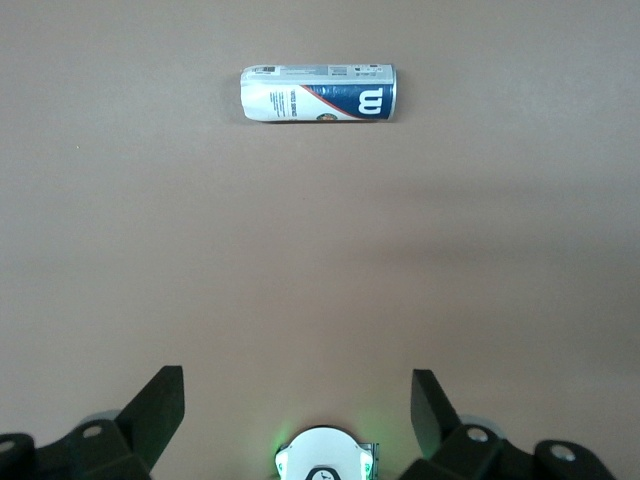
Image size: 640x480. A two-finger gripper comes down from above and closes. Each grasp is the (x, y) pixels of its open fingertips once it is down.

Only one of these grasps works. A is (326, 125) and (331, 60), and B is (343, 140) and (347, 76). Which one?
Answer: A

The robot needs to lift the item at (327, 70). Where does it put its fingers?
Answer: [[318, 58], [318, 126]]

